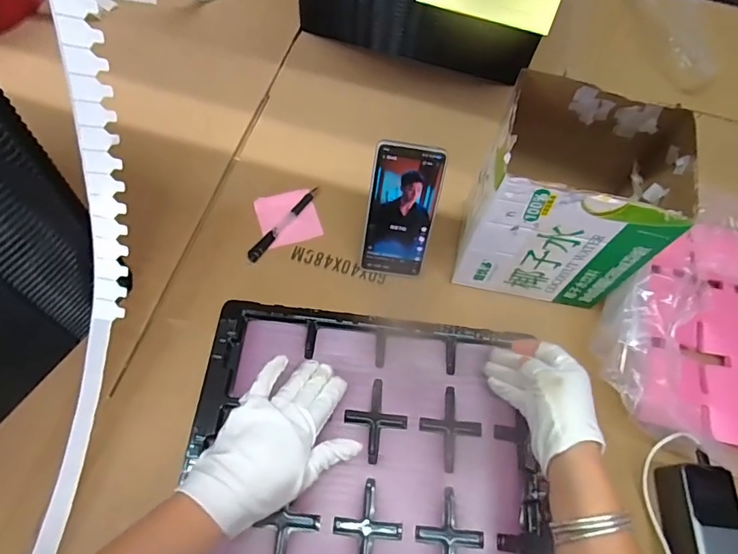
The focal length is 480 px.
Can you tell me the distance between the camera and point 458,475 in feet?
1.654

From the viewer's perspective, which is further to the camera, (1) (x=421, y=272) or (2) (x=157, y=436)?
(1) (x=421, y=272)

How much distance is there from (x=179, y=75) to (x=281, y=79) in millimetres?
149

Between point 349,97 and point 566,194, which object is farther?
point 349,97

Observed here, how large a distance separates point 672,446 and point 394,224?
38.9 centimetres

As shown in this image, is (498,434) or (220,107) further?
(220,107)

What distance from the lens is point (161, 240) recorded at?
1.968ft

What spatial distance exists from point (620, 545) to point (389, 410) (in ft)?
0.799

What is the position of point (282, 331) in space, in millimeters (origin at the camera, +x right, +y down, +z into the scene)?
(-101, 64, 559)

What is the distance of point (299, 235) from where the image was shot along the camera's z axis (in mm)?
624

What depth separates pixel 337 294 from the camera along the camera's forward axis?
59.1 cm

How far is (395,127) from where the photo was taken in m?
0.759

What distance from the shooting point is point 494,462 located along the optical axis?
1.675ft

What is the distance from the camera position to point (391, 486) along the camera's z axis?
49.5 cm

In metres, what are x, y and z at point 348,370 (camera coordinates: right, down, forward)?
(-0.023, 0.107, 0.549)

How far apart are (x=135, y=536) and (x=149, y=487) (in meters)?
0.119

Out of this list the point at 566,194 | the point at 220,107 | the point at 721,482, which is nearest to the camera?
the point at 566,194

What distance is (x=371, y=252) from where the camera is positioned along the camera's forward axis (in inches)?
23.07

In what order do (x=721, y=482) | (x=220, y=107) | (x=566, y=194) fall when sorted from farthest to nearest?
(x=220, y=107)
(x=721, y=482)
(x=566, y=194)

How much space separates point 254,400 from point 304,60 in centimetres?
55.7

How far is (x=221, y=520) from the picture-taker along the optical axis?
0.394m

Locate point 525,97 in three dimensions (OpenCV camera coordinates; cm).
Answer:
(16.3, -18.6, 50.1)

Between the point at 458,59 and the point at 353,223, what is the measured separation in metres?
0.352
